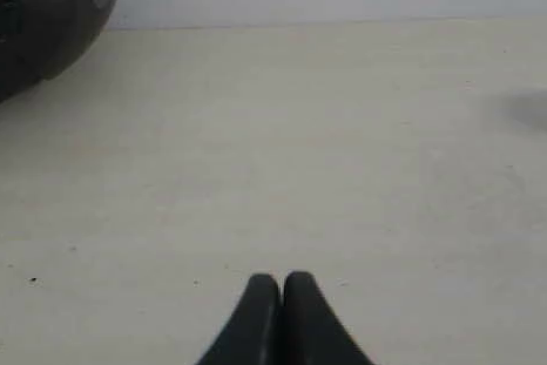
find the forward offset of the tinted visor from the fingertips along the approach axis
About 39.7cm
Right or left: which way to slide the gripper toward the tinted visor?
Left
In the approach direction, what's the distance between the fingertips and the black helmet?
About 35.2cm
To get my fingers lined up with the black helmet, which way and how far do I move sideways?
Left by 20.2cm
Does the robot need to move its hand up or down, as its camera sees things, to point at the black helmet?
Up
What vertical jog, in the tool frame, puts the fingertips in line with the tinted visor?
Up by 1.6cm
